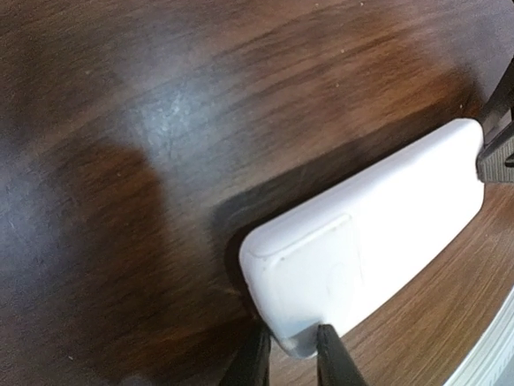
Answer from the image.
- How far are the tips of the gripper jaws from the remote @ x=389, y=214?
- 5.4 cm
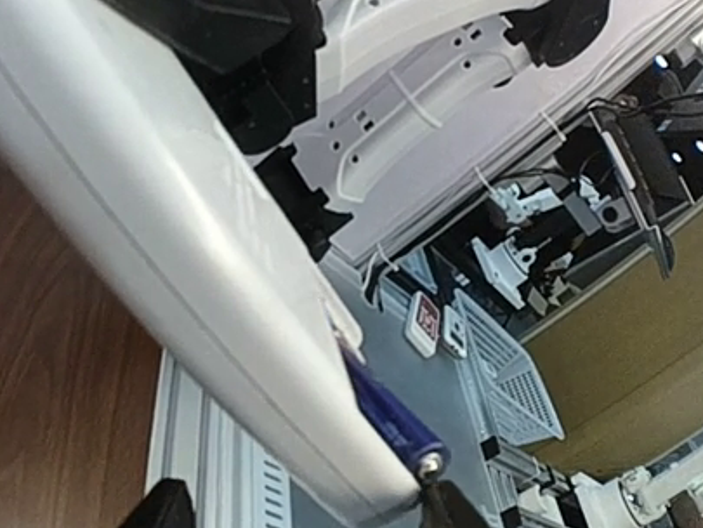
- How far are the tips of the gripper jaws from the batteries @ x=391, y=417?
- 2.2 cm
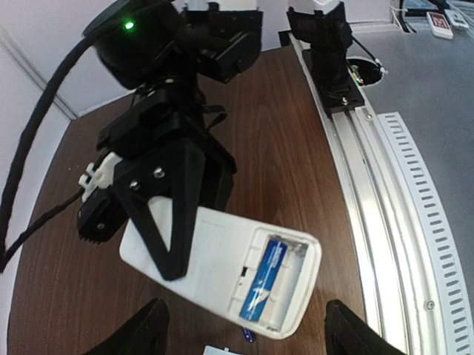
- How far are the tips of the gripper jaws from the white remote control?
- 4.2 cm
